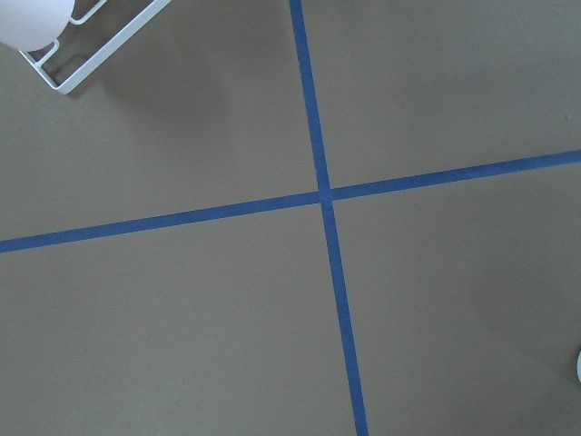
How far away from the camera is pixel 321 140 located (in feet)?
1.153

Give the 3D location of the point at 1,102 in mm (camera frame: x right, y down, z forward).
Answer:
(-249, -101, 360)

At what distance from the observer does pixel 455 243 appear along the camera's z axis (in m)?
0.349

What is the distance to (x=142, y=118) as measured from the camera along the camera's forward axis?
356mm

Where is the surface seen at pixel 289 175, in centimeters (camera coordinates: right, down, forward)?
(-0.2, -3.7, 35.3)

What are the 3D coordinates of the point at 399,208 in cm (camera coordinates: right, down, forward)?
(9.0, -1.0, 35.0)

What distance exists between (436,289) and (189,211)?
21.6 centimetres

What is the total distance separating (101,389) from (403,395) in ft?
0.842

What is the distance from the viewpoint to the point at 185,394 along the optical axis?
359 mm

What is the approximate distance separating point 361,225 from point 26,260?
11.32 inches

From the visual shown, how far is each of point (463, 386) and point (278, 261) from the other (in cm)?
18.6

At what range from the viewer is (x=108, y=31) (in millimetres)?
356

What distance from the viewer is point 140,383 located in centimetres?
36.0

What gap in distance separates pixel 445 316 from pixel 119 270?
10.88 inches

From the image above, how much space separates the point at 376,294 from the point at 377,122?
0.143m

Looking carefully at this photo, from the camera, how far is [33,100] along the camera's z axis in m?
0.359

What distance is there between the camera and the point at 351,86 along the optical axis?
350 millimetres

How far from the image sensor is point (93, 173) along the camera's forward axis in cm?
35.9
